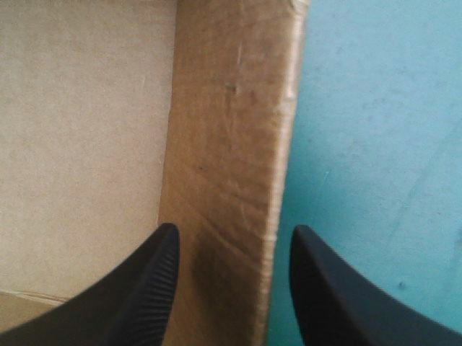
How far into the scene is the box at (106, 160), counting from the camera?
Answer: ~20 centimetres
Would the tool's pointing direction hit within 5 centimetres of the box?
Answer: nope
